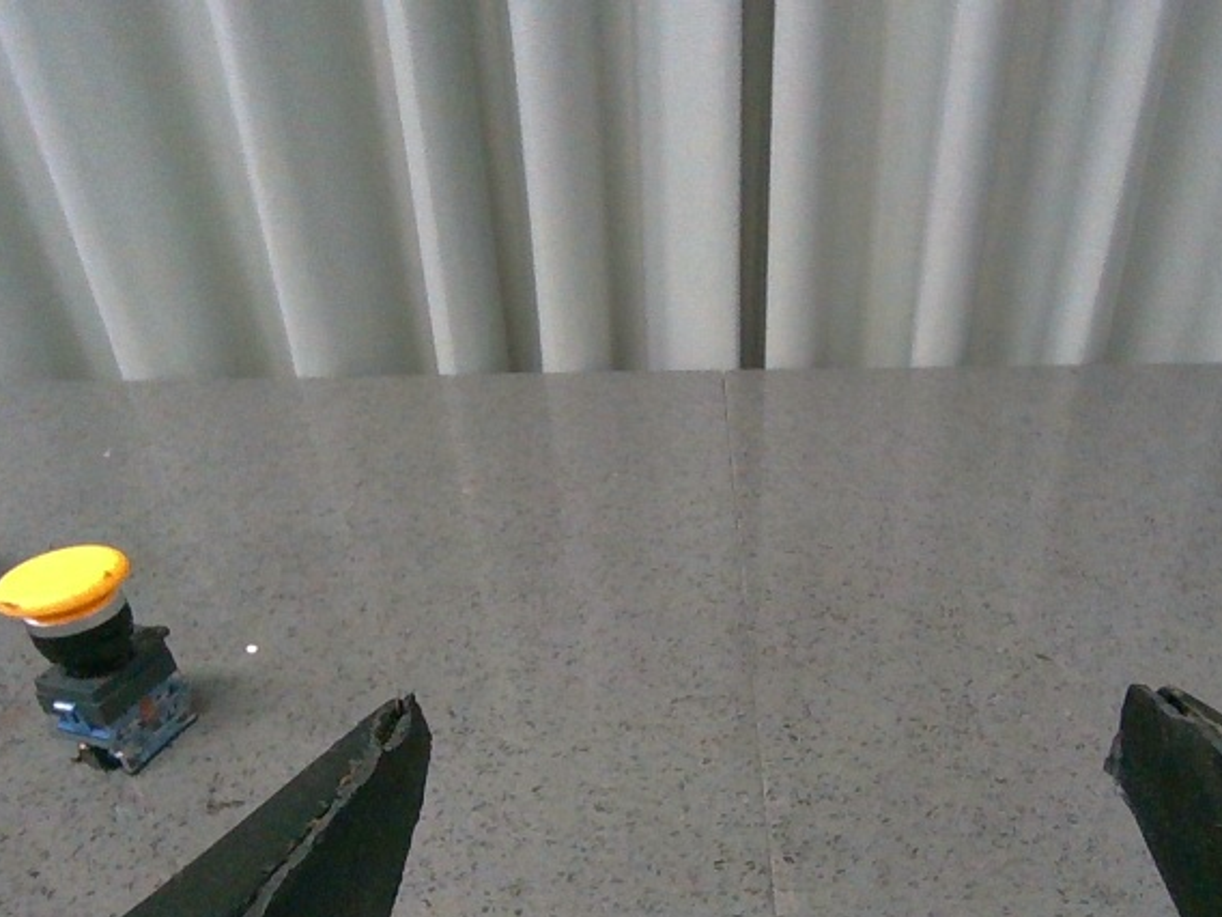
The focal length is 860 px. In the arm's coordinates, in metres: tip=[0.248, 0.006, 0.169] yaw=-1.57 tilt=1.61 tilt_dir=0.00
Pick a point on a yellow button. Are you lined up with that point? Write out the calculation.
Yellow button: at (59, 586)
Where the gripper would land, going straight down: below the image
Offset right in the image ≈ -0.213 m
Offset up in the image ≈ 0.158 m
Image right, in the arm's axes = (cos(yaw), sin(yaw)) = (cos(-1.57), sin(-1.57)) = (0.001, -1.000)
Image up, in the arm's axes = (-sin(yaw), cos(yaw)) = (1.000, 0.001)
Move = offset right * image right + offset up * image up = -0.213 * (0.001, -1.000) + 0.158 * (1.000, 0.001) = (0.158, 0.213) m
Goal = tip + move = (0.248, 0.006) + (0.158, 0.213) = (0.406, 0.219) m
Distance to move = sqrt(0.158^2 + 0.213^2) = 0.265 m
Lined up (within 0.02 m)? 0.265 >= 0.02, so no
